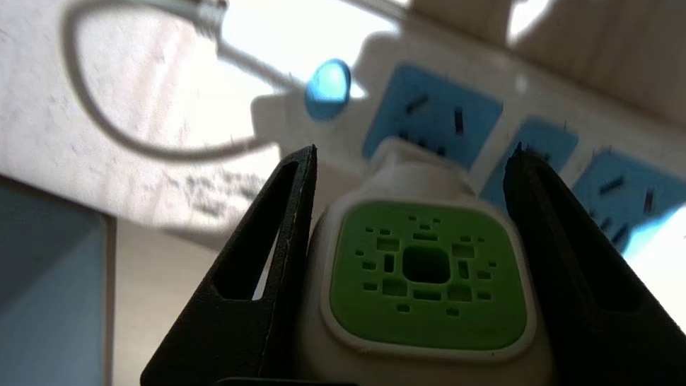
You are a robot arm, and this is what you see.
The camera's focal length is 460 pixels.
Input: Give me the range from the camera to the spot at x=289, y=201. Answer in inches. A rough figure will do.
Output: I'd say 4 in.
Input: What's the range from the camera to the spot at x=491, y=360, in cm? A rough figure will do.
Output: It's roughly 7 cm from the lens.
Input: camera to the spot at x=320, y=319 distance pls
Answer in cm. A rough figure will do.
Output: It's roughly 8 cm from the lens.
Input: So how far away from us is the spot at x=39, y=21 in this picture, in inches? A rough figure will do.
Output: It's roughly 7 in from the lens.
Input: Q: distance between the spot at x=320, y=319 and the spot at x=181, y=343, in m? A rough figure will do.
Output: Roughly 0.02 m in a straight line.
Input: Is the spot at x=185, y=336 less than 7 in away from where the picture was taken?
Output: Yes.
